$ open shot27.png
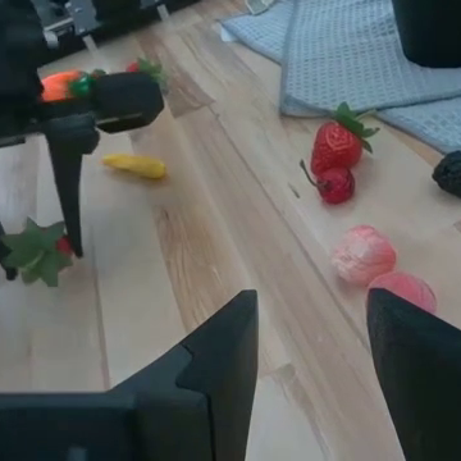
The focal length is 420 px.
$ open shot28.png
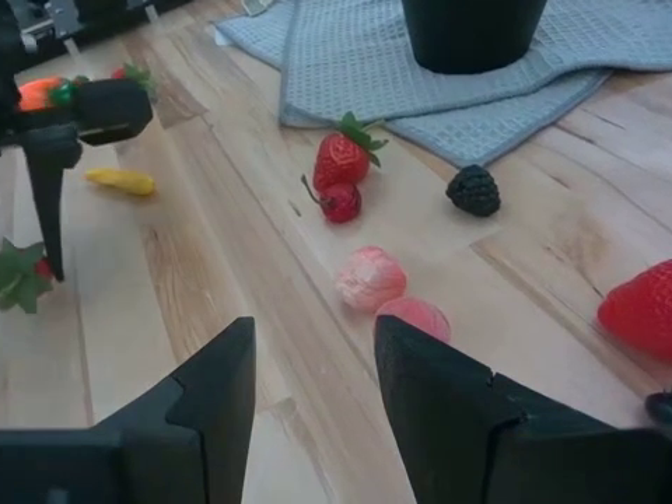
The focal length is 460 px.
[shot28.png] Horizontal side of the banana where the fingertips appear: right
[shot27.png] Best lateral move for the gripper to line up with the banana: left.
